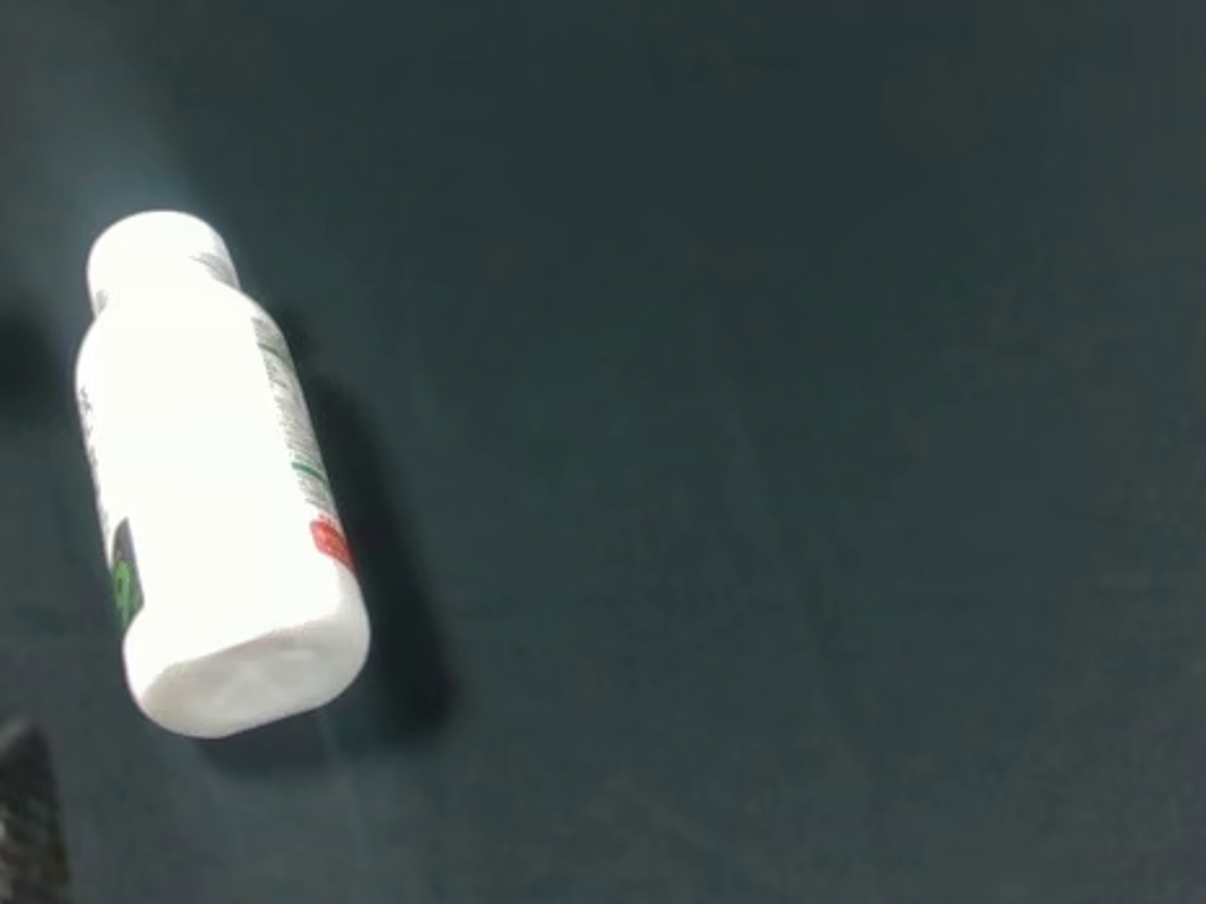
What would you say the width of the bottle @ x=238, y=597 is? Say it as you would aloud.
Five centimetres.

distance from camera to the bottle @ x=238, y=597? Say it as you would aloud.
Thirty-seven centimetres.

